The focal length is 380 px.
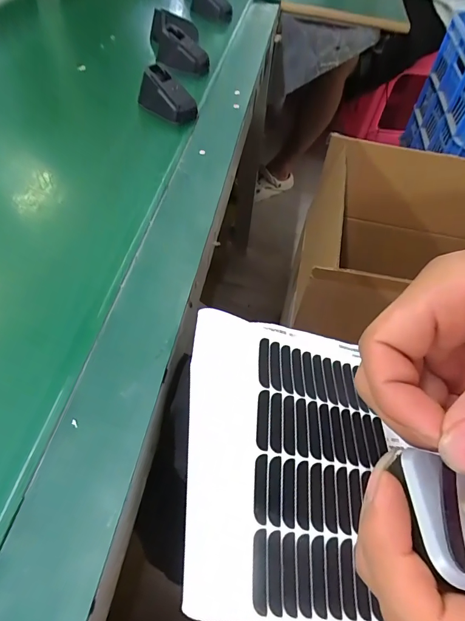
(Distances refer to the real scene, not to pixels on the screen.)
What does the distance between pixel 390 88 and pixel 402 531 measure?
60.22 inches

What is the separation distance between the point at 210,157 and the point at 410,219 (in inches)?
23.35

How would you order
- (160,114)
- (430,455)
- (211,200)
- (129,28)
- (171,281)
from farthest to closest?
(129,28), (160,114), (211,200), (171,281), (430,455)

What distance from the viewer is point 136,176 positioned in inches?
43.37

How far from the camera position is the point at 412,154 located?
71.1 centimetres

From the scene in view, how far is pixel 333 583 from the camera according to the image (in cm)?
20.7

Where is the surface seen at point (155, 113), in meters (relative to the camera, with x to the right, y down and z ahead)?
(-0.092, -0.235, 0.449)

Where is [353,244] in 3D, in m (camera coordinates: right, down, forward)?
(0.292, -0.159, 0.907)

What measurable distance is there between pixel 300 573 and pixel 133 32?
1.565 m

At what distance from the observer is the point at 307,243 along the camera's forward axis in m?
0.775

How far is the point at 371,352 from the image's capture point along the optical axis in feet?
0.469

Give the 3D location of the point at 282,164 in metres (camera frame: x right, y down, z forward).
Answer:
(0.197, -0.574, 1.482)

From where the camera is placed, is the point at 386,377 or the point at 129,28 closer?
the point at 386,377

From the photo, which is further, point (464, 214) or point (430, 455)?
point (464, 214)

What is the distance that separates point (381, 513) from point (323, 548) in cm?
11.7

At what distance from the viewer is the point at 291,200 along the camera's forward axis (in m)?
1.480

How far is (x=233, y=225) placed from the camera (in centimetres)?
122.4

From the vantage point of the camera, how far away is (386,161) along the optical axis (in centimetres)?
72.8

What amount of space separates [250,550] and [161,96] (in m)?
0.447

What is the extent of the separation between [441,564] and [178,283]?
245mm

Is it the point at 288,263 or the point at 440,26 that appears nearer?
the point at 288,263

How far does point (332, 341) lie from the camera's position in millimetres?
310

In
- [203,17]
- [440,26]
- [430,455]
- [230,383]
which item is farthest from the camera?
[440,26]
